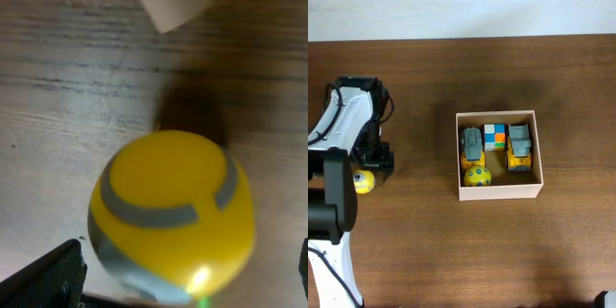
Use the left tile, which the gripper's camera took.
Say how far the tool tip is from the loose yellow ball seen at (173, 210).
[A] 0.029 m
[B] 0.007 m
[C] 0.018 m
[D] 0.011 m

A

